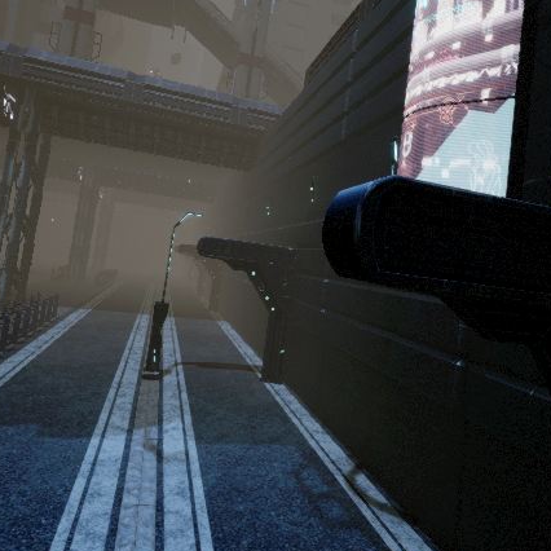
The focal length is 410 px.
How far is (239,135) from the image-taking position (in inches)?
951

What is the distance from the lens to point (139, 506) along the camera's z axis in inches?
285

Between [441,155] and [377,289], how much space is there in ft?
10.7

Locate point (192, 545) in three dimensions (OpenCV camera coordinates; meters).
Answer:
(-1.23, 3.94, 6.53)

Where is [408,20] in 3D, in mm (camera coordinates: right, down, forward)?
(3152, -6087, 9280)

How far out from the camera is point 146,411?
36.8ft

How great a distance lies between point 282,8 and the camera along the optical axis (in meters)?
49.8

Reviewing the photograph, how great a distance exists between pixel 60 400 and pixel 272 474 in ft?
20.1

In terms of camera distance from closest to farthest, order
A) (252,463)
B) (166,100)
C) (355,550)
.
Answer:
(355,550)
(252,463)
(166,100)

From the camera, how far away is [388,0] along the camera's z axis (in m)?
10.3

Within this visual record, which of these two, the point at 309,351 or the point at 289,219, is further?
the point at 289,219

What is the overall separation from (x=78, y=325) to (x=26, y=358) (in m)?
6.77

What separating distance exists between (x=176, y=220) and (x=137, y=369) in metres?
65.6

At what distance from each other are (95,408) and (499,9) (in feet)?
40.8

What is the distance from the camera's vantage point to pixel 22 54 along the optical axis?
20.8 m

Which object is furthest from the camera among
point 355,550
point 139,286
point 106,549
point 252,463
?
point 139,286

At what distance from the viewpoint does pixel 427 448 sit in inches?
303

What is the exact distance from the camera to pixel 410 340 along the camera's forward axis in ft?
27.2

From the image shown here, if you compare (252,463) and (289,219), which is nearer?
(252,463)

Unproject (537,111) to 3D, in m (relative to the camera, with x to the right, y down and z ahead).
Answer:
(3.53, -2.22, 5.37)

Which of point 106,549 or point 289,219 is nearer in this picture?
point 106,549

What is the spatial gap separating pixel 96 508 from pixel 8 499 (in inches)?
54.7

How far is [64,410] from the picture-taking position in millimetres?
10676
